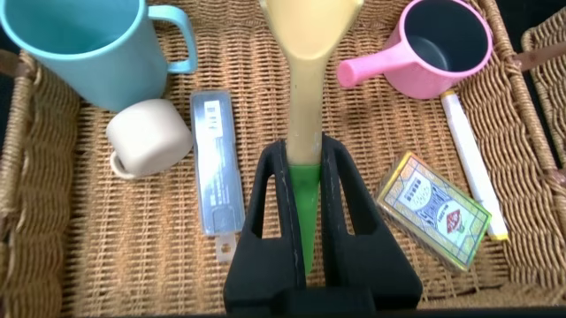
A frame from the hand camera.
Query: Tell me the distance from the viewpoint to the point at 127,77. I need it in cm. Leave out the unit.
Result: 20.3
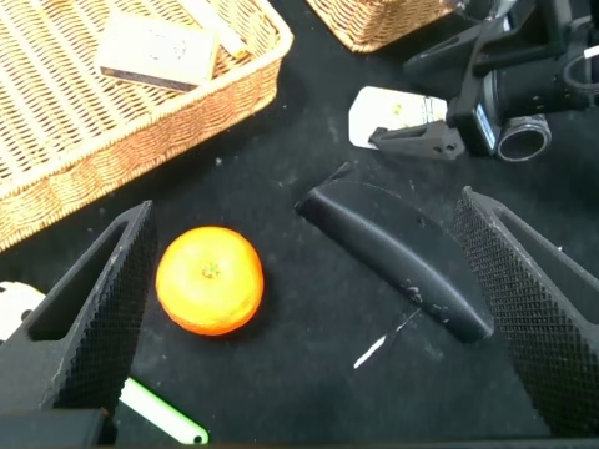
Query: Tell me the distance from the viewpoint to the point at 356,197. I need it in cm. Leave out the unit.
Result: 32.3
